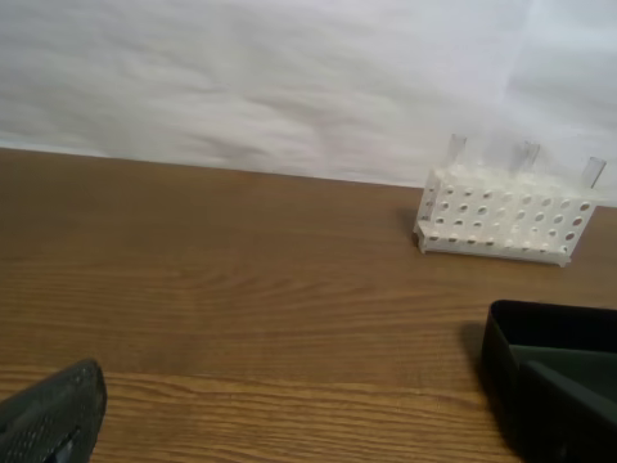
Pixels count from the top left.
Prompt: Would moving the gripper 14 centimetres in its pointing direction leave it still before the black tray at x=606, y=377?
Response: yes

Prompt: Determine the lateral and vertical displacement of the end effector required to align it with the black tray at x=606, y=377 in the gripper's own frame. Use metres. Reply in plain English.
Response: Aligning the claw with the black tray at x=606, y=377 in gripper coordinates takes 0.243 metres right and 0.184 metres down.

